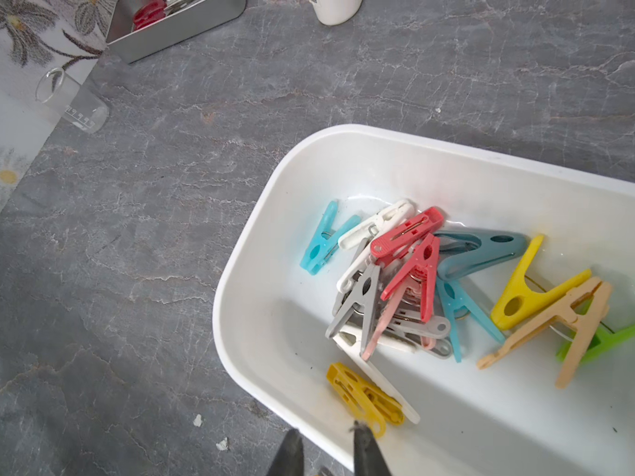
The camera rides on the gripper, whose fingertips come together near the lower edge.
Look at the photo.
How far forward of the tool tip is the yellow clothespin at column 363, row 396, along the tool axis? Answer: 0.079 m.
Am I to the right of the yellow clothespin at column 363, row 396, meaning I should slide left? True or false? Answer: False.
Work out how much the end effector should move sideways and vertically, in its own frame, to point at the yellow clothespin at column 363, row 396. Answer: Right 0.025 m; down 0.064 m.
